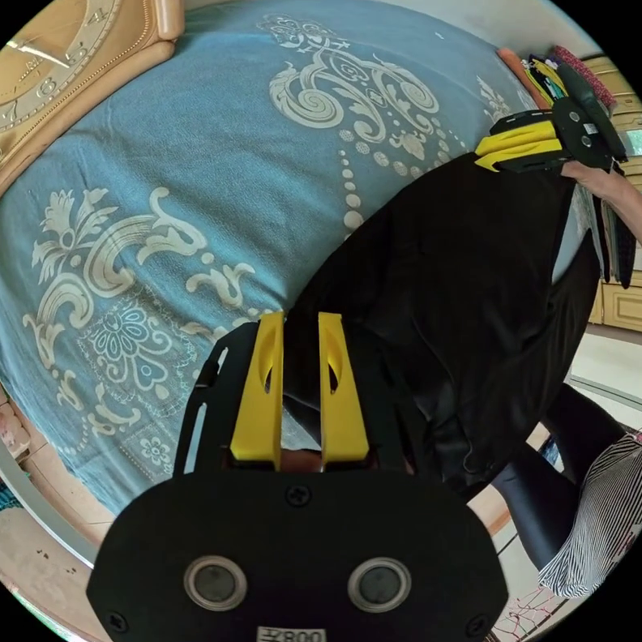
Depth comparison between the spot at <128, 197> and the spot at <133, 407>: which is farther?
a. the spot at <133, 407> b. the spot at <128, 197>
a.
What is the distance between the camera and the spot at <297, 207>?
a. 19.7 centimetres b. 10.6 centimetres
a.
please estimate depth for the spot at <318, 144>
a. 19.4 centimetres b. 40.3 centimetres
a.
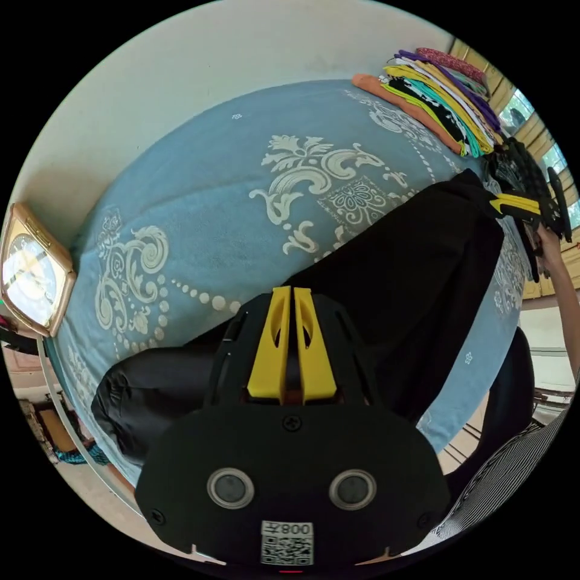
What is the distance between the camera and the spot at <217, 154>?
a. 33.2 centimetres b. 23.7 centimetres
b.
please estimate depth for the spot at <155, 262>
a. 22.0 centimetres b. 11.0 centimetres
a.
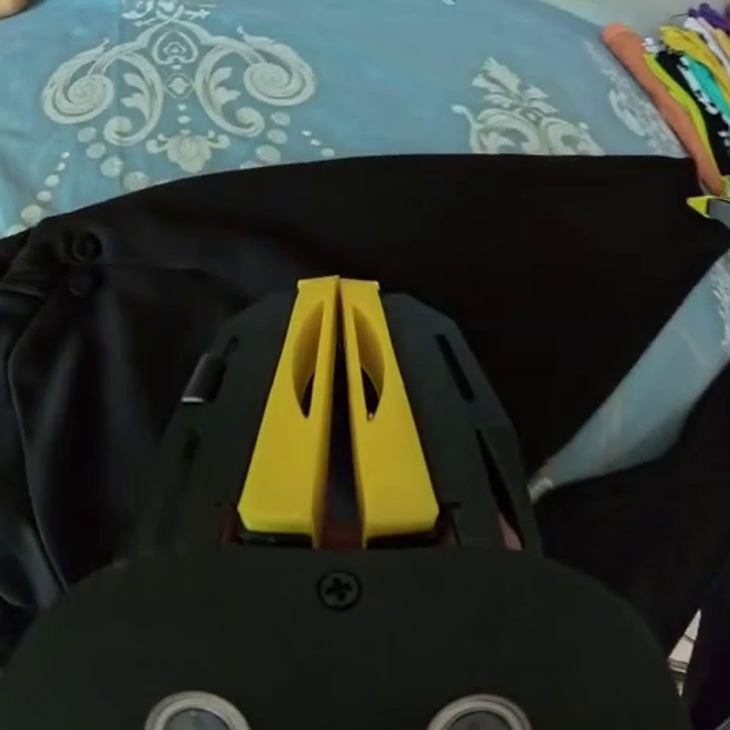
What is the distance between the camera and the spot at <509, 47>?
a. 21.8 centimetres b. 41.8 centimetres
b.
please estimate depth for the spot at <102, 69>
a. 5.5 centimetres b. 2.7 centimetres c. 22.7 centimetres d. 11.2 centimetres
c.
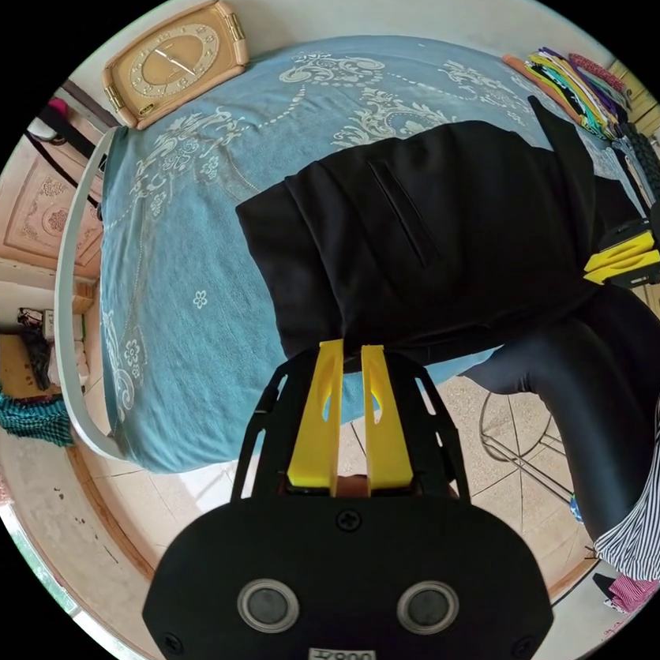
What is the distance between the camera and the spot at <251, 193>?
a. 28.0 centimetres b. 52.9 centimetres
a.
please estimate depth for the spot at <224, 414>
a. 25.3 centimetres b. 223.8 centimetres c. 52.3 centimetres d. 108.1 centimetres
a.
